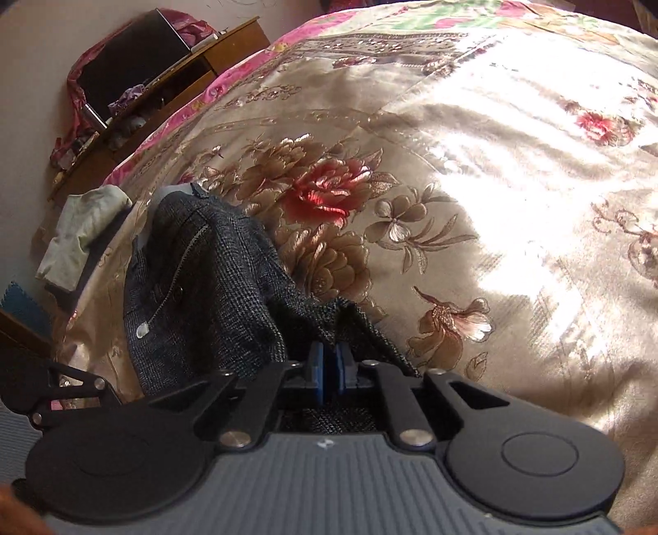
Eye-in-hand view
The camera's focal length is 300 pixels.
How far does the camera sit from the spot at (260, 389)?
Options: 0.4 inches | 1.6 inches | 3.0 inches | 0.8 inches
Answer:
3.0 inches
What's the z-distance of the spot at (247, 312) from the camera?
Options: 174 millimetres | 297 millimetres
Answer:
174 millimetres
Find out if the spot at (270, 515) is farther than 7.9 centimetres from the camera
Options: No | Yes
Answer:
No
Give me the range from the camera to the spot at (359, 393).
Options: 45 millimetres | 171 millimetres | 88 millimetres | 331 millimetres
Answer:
88 millimetres
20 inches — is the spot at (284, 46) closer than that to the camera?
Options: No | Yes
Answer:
No
